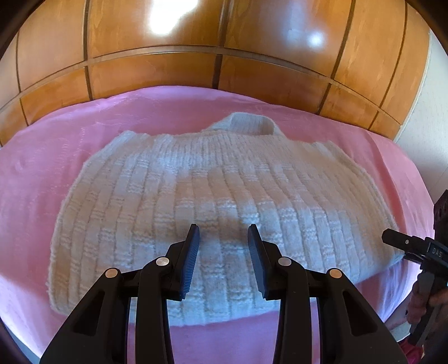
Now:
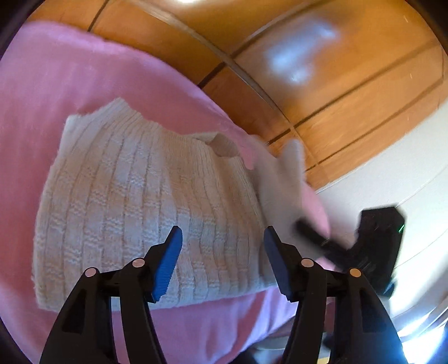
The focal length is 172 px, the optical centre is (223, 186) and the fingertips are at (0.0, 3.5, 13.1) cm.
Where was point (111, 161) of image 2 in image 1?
[112, 181]
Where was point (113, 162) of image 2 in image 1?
[114, 181]
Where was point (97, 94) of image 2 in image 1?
[109, 139]
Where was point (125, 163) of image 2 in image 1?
[124, 178]
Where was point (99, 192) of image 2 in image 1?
[99, 209]
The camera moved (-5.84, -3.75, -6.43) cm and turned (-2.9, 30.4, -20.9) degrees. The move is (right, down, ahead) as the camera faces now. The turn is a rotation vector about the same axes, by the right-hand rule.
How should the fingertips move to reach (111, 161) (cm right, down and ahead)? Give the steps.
Same point in image 1: (112, 181)
Lens distortion: large, but it mostly cancels out here
Without the rotation = (112, 181) rotated by (2.9, -30.4, 20.9) degrees = (-93, 65)
Disparity in x = -93 - 111 = -204 px
Pixels from centre = -93 - 223 = -316 px
Depth = (focal length * move right - pixels from centre * move ahead) / disparity = (172 * (-5.84) - (-316) * (-6.43)) / (-204) = (-1004.48 - 2031.88) / (-204) = -3036.36 / (-204) = 14.9 cm
Right of the camera ≈ -11.6 cm
Down from the camera ≈ -2.6 cm
Offset = (right, down, depth) - fingertips = (-11.6, -2.6, 14.9) - (0.0, 3.5, 13.1) = (-11.6, -6.1, 1.8) cm
Between the fingers? no
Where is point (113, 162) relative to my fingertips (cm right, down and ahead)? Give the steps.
Same point in image 1: (114, 181)
Lens distortion: large, but it mostly cancels out here
Without the rotation = (114, 181) rotated by (2.9, -30.4, 20.9) degrees = (-87, 68)
Disparity in x = -87 - 113 = -200 px
Pixels from centre = -87 - 223 = -310 px
Depth = (focal length * move right - pixels from centre * move ahead) / disparity = (172 * (-5.84) - (-310) * (-6.43)) / (-200) = (-1004.48 - 1993.3) / (-200) = -2997.78 / (-200) = 15.0 cm
Right of the camera ≈ -11.4 cm
Down from the camera ≈ -2.5 cm
Offset = (right, down, depth) - fingertips = (-11.4, -2.5, 15.0) - (0.0, 3.5, 13.1) = (-11.4, -6.0, 1.9) cm
Between the fingers? no
